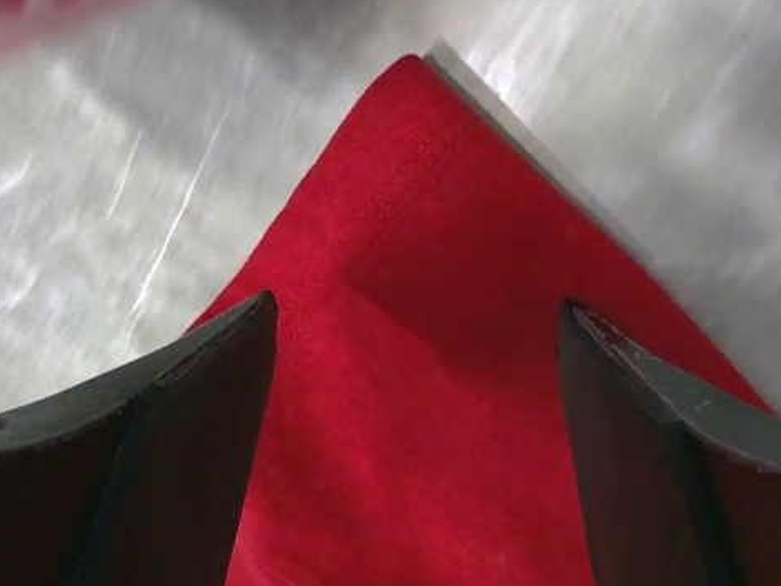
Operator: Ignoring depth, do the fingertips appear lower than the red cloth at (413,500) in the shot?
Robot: no
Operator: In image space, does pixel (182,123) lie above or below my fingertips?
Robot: above
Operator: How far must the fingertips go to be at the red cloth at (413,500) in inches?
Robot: 2.6
